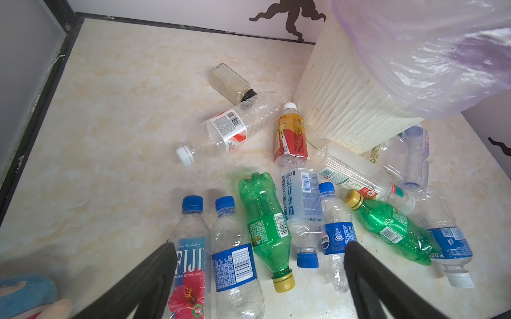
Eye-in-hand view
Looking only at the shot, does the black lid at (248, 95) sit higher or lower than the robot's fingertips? higher
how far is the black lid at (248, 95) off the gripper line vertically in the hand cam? 0.019 m up
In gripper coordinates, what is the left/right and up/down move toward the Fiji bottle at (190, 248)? 0.085 m left, 0.116 m down
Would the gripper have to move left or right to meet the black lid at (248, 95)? left
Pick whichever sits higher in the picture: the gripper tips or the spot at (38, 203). the spot at (38, 203)
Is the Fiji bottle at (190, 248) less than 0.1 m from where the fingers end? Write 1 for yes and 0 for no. 0
